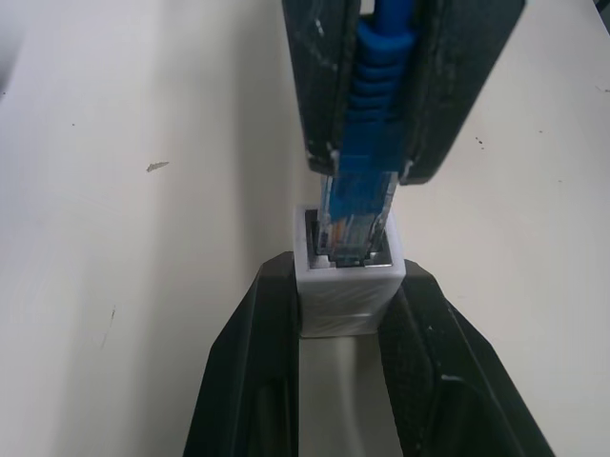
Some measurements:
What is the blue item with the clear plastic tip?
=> A network cable plug
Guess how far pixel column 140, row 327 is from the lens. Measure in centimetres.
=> Pixel column 140, row 327 sits about 10.1 centimetres away.
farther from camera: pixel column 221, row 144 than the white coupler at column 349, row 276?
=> yes
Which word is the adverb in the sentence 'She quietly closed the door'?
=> Quietly
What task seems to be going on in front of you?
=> Plugging a cable into a socket
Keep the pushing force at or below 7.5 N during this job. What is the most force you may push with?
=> You may push with at most 7.5 N.
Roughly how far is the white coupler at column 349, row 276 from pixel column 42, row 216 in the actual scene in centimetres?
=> I'd say 10.1 centimetres.
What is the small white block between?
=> The white block is between two black gripper fingers.
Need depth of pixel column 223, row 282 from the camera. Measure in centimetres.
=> Close to 10.6 centimetres.
